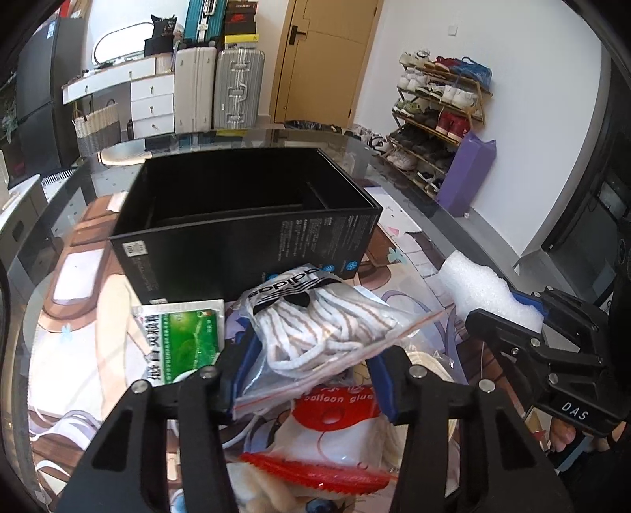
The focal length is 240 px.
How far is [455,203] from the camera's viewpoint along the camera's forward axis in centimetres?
128.1

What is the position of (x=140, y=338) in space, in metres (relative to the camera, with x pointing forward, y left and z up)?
(0.132, 0.122, -0.054)

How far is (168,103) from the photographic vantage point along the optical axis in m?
1.225

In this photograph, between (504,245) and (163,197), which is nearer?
(163,197)

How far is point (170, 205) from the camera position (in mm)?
209

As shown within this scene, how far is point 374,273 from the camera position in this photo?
0.223 meters

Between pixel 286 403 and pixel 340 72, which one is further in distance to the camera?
pixel 340 72

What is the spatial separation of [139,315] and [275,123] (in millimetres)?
2466

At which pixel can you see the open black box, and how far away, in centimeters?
(252,236), 13.7 centimeters

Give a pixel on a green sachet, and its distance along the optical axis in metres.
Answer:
(182, 339), 0.131 metres

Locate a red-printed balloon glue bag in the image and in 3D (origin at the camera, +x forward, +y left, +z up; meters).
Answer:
[335,425], at (0.090, -0.009, -0.073)

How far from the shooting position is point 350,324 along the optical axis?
92 millimetres

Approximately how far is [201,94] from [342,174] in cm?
176.7

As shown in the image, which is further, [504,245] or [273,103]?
[273,103]

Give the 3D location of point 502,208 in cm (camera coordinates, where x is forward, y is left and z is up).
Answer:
(115.7, -117.6, 33.8)

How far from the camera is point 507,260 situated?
3.707 feet

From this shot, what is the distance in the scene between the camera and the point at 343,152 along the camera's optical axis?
48.9 centimetres

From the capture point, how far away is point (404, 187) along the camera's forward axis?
1.340 ft

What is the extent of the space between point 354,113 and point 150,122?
2039 mm

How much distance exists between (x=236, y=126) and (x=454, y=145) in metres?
1.535
